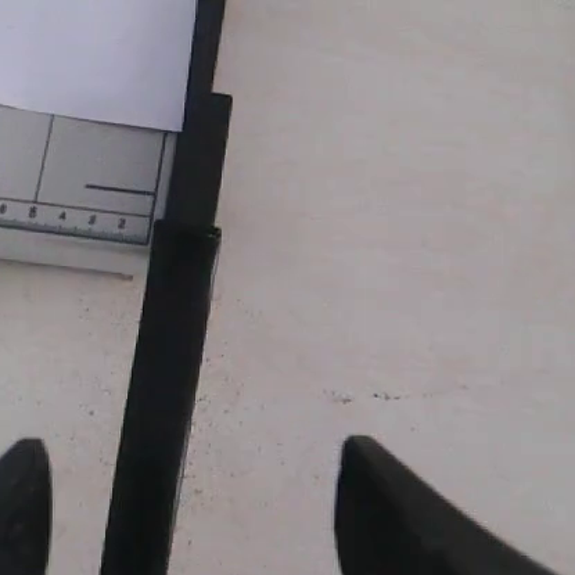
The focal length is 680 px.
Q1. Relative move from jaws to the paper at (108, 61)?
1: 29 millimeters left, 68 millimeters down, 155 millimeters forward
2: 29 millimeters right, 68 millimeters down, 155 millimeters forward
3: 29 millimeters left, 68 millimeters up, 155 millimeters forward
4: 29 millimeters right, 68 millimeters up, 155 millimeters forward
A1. 3

